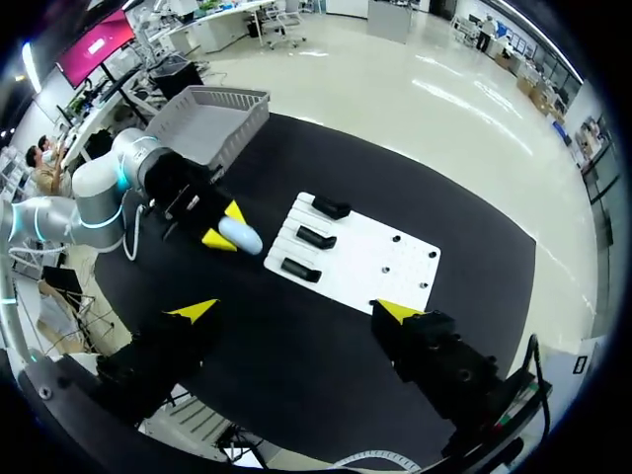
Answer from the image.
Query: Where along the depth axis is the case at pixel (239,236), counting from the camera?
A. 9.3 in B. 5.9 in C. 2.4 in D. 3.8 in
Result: A
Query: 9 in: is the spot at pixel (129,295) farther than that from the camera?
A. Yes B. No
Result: A
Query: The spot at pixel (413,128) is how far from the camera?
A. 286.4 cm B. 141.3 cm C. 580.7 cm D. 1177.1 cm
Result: B
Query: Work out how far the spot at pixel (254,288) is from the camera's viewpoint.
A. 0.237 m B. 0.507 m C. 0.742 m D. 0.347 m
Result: D
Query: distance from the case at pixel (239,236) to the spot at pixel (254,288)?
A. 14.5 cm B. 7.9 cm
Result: A
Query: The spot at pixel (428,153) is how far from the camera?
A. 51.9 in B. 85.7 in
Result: A
